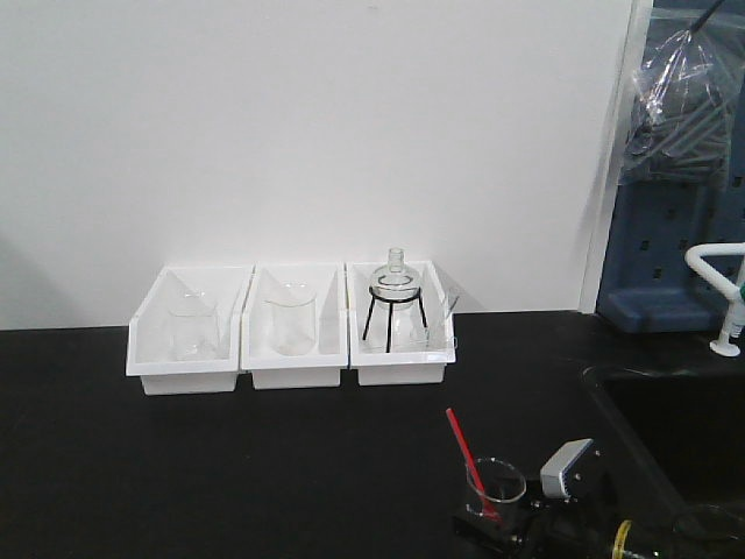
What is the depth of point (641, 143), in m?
0.88
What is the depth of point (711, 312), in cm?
98.7
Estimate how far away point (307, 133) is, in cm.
92.5
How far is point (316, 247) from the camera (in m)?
1.00
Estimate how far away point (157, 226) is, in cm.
96.9
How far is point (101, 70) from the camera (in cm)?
86.2
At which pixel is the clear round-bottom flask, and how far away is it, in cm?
(396, 287), 89.5 cm
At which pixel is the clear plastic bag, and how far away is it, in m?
(681, 122), 0.877 m
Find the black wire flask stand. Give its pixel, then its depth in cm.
(389, 317), 103.7 cm
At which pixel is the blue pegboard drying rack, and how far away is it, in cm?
(650, 285), 106.0 cm
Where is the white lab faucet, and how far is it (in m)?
(724, 346), 0.945 m
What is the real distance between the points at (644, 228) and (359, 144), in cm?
52.3
